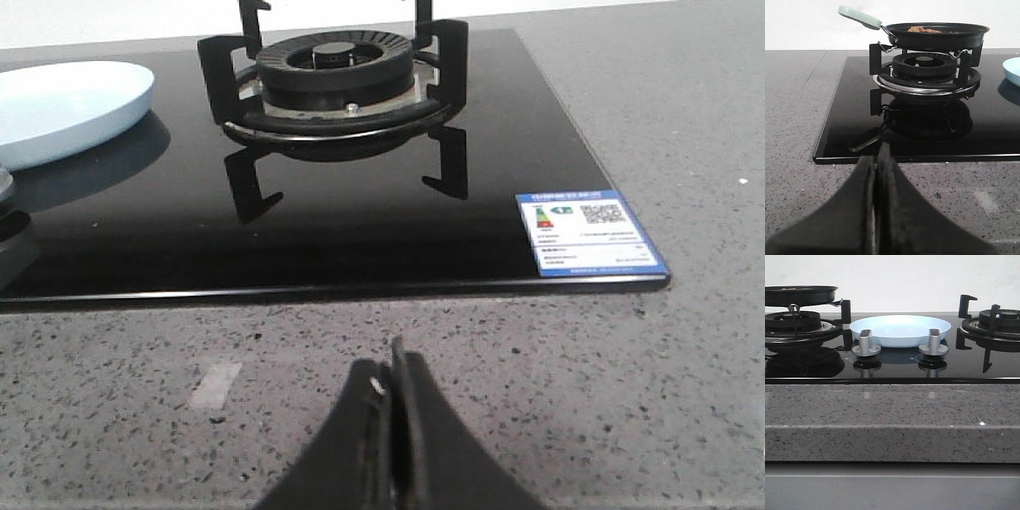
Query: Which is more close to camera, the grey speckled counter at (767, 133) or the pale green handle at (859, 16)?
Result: The grey speckled counter.
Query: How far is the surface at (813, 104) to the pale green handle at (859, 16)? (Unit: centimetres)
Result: 14.1cm.
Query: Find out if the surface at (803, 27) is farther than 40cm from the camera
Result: Yep.
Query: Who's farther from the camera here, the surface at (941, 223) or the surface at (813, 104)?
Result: The surface at (813, 104).
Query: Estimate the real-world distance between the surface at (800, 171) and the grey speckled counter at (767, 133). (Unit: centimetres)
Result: 9.1cm.
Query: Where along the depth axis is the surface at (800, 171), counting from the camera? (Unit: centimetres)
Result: 23.4cm.
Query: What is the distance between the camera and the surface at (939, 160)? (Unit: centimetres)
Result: 25.1cm.
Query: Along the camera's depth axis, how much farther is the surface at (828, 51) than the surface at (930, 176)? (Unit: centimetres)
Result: 44.2cm.
